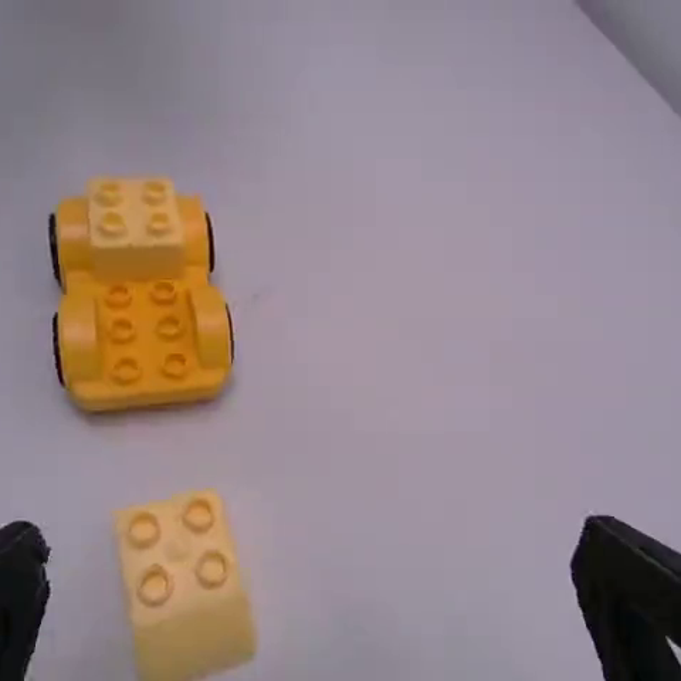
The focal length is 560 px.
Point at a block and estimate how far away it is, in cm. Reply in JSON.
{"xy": [189, 609], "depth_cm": 15.1}
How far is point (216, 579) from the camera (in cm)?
15.5
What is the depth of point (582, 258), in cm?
30.9
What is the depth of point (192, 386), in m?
0.190
